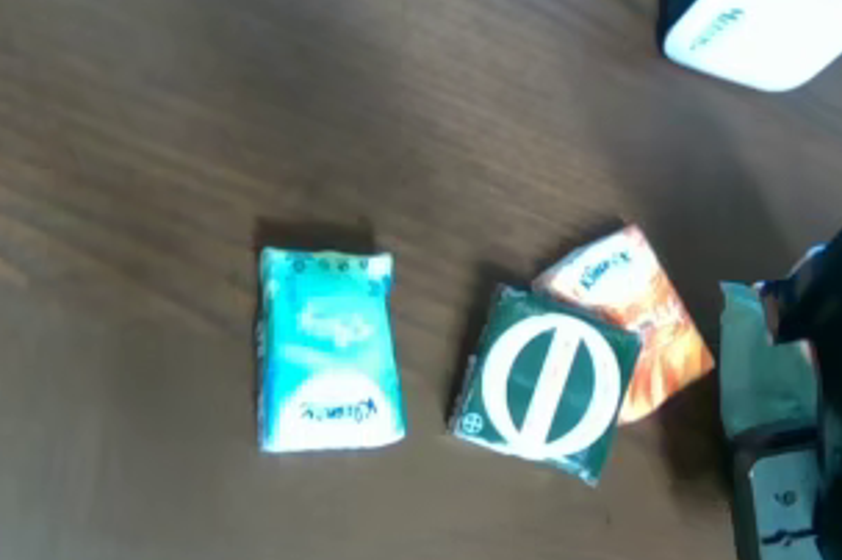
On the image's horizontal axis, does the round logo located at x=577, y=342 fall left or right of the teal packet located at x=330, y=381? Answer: right
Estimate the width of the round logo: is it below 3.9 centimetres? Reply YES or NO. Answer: NO
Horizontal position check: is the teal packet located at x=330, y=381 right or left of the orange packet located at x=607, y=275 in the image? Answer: left
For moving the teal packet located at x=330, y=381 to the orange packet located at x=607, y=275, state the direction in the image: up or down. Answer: up
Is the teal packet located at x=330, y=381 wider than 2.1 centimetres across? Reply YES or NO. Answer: YES
